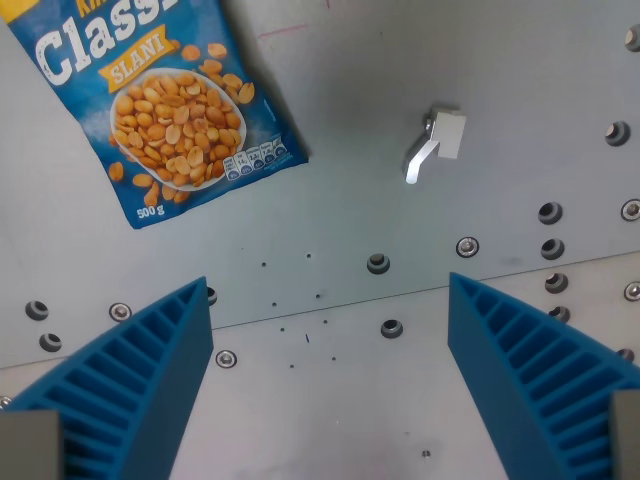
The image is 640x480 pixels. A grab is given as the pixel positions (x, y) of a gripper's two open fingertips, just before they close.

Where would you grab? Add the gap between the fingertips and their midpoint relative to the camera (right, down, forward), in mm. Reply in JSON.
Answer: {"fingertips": [[404, 132], [464, 159]], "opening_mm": 48, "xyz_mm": [79, -71, 431]}

